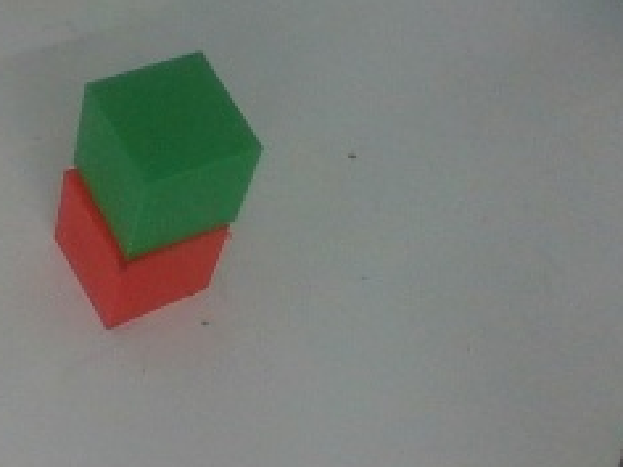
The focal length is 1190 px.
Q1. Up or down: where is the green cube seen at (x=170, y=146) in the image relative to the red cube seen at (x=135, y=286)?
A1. Up

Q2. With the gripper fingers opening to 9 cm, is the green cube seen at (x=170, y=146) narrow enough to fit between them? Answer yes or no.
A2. Yes

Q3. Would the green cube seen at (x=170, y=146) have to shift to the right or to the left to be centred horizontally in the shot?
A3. Right

